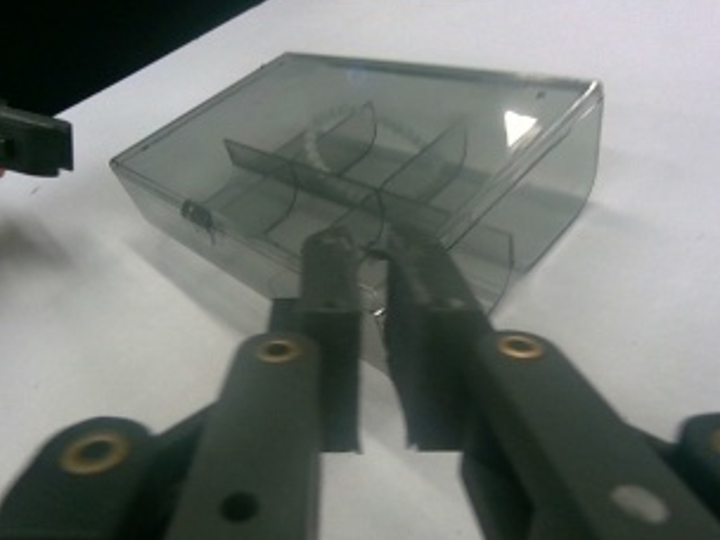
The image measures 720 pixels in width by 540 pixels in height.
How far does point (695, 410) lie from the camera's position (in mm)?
143

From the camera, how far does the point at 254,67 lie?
1.447 feet

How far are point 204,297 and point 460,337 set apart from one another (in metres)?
0.173

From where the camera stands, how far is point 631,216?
203mm

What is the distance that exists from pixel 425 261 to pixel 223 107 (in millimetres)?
216

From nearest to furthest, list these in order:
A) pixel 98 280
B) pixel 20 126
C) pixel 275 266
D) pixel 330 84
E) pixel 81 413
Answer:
pixel 275 266 → pixel 81 413 → pixel 20 126 → pixel 98 280 → pixel 330 84

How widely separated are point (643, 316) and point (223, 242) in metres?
0.145

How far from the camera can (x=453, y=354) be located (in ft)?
0.257

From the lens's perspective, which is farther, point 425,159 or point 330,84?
point 330,84

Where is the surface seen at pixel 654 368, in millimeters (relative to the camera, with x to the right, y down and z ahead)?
(86, 29, 155)

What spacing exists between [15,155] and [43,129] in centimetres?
1.9

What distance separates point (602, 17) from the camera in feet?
1.113

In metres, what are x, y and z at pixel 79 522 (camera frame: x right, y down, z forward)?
(-0.026, 0.023, 0.045)

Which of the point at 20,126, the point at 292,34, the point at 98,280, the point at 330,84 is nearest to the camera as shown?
the point at 20,126

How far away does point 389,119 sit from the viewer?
26.7cm

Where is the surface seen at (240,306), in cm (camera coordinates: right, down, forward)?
(-5.2, 1.6, 21.9)

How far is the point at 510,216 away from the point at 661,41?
0.211m

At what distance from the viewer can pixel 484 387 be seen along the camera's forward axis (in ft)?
0.222

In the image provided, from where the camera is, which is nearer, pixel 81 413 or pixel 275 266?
pixel 275 266

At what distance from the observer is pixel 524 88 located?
0.670 ft

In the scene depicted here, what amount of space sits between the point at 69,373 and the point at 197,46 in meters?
0.428

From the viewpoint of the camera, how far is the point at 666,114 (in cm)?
24.6

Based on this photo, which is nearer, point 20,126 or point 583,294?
point 583,294
